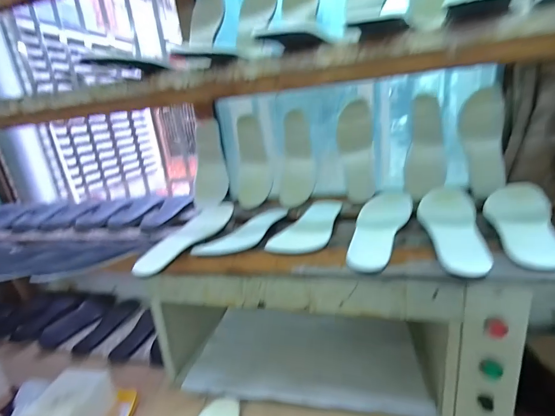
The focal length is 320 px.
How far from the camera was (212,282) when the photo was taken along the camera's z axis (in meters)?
0.614

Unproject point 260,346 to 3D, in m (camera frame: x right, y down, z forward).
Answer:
(-0.041, 0.334, 0.761)

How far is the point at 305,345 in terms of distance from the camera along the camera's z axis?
0.753 meters

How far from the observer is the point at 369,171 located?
2.330 feet

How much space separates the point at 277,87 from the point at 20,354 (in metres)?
0.974

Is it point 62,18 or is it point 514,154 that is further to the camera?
point 62,18

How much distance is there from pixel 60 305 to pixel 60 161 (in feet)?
2.667

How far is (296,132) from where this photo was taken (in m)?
0.754

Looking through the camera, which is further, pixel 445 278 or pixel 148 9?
pixel 148 9

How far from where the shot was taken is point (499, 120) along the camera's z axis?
25.69 inches

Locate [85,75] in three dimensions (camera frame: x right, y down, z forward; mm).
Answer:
(-780, -537, 1282)

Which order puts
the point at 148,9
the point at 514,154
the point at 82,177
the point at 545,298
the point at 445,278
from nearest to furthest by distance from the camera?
1. the point at 445,278
2. the point at 514,154
3. the point at 545,298
4. the point at 148,9
5. the point at 82,177

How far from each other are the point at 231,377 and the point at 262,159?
0.510 m

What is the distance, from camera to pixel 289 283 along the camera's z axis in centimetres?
56.9

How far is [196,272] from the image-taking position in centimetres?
59.4

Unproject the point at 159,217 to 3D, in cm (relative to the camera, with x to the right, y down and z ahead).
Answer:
(-27.6, 2.3, 73.8)

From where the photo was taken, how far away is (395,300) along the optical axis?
51.5 centimetres

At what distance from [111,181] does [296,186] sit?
1.117 metres

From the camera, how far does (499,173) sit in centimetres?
63.1

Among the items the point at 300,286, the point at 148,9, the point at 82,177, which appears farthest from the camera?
the point at 82,177

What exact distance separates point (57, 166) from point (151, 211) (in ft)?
3.639

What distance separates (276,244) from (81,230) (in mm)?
555

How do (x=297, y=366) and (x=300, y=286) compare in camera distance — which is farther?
(x=297, y=366)
